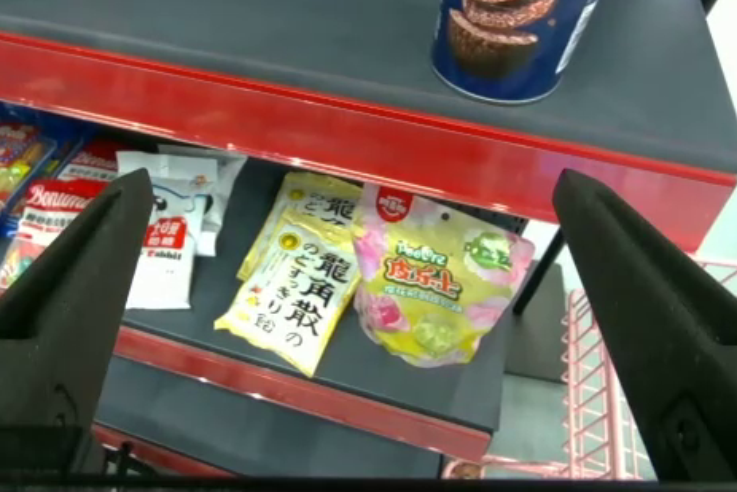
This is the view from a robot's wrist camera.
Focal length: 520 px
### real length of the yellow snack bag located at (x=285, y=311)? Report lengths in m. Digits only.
0.184

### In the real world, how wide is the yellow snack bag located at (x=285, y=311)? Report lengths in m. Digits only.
0.125

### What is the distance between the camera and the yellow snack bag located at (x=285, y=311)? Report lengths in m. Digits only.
0.651

